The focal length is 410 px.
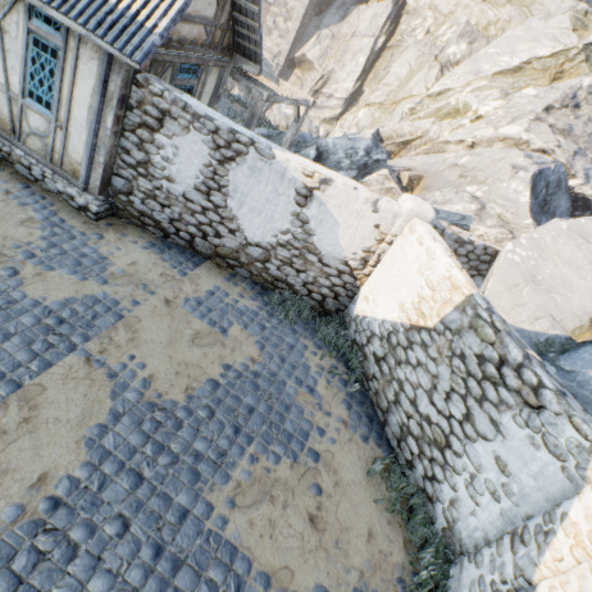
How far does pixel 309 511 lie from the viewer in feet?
19.3

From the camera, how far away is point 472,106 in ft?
57.5

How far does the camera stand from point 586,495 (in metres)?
4.80

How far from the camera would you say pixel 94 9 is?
652 centimetres

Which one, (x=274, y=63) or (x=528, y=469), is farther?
(x=274, y=63)

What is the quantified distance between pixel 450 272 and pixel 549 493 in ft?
11.5

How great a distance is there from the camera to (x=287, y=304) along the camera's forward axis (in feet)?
30.0

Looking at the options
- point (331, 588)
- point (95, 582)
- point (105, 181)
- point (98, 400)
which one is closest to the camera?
point (95, 582)

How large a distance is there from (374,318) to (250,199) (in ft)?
11.8

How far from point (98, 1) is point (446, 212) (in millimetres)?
9651

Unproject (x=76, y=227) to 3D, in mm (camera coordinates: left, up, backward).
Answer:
(4499, 1401, -8093)

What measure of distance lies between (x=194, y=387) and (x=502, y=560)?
4.75 metres

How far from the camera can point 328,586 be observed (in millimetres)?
5249

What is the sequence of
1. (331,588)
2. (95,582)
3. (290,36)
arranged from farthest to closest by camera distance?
(290,36)
(331,588)
(95,582)

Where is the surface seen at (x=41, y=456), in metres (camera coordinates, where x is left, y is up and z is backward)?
(3.05, -1.92, -4.75)

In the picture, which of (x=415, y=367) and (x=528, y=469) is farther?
(x=415, y=367)

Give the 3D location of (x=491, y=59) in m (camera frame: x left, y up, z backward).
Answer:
(-11.02, 13.46, -23.88)

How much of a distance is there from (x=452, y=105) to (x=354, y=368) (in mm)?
14722

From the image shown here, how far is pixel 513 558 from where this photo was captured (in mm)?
5177

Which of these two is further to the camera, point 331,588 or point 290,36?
point 290,36

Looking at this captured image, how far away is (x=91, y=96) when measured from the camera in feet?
24.5

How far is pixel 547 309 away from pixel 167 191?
25.8ft

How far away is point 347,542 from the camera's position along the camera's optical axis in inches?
229
